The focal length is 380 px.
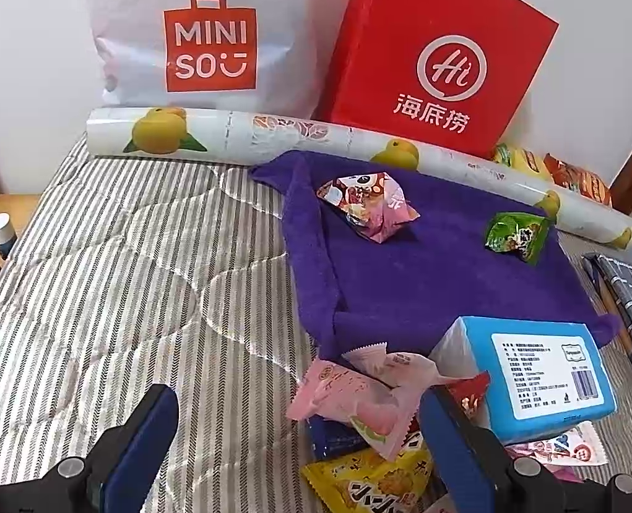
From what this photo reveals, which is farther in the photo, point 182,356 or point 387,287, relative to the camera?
point 387,287

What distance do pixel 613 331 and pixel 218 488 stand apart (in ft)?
1.364

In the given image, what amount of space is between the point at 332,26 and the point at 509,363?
43.6 cm

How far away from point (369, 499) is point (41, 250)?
307 mm

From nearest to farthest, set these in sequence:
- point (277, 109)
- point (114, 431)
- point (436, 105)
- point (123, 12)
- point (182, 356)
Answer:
point (114, 431) → point (182, 356) → point (123, 12) → point (277, 109) → point (436, 105)

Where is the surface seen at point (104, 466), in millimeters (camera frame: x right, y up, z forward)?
(-45, -44, 63)

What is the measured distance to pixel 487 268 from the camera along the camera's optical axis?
382 mm

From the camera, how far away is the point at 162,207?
328mm

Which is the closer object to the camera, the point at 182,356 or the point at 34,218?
the point at 182,356

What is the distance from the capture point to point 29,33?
351mm

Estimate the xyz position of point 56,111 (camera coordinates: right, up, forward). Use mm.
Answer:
(-388, 232, 450)

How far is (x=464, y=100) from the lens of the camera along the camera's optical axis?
15.94 inches

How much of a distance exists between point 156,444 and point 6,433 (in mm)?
177

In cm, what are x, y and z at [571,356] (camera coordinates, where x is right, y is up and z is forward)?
(20.5, -7.5, 24.6)

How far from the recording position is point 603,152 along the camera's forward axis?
23.80 inches

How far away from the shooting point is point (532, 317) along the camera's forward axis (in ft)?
1.143

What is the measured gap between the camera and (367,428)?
18.2cm

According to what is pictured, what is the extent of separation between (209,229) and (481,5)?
367 mm

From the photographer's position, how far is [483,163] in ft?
1.407

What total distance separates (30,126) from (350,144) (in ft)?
1.645

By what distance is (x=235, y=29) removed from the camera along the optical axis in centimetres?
30.4

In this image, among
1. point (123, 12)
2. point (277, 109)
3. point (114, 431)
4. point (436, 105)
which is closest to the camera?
point (114, 431)

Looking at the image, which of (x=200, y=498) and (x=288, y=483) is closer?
(x=200, y=498)
